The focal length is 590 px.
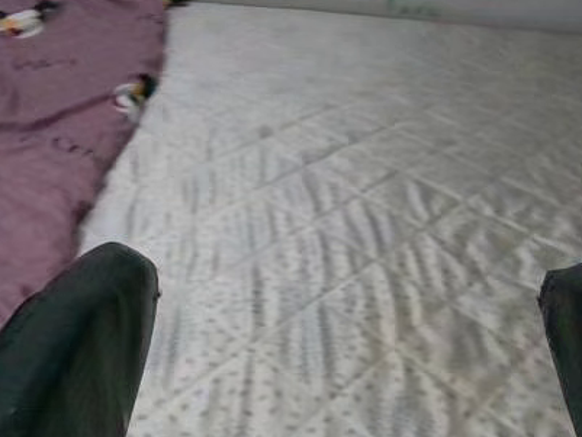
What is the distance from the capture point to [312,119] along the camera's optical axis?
0.932m

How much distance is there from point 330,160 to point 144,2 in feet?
1.903

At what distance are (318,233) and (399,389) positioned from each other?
0.233m

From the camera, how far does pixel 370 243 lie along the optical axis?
0.694m

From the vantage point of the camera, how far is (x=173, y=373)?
52.5 centimetres

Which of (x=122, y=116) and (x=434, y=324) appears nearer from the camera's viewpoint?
(x=434, y=324)

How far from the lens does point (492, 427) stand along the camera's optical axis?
1.638 feet

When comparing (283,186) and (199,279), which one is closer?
(199,279)

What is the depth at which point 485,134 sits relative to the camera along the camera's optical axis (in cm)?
94.2

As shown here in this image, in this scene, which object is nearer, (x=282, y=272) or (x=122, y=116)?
(x=282, y=272)

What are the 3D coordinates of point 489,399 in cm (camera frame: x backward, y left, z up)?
(-52.2, -17.9, -16.4)

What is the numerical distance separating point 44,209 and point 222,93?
414mm

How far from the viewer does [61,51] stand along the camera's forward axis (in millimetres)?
979

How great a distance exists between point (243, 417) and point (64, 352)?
1.487 feet

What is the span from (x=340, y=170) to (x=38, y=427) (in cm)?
76.7

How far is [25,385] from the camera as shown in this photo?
2.40 inches

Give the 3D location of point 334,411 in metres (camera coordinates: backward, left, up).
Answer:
(-0.502, -0.037, -0.167)

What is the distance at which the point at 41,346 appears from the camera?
0.066 metres

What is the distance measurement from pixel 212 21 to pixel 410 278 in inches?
32.03

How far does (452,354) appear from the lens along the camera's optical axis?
0.563 metres

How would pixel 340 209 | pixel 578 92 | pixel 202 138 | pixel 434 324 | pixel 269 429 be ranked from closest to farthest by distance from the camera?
pixel 269 429
pixel 434 324
pixel 340 209
pixel 202 138
pixel 578 92

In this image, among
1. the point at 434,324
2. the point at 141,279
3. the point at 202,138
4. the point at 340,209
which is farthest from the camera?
the point at 202,138

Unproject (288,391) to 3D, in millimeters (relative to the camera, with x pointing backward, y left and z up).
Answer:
(-518, 3, -153)
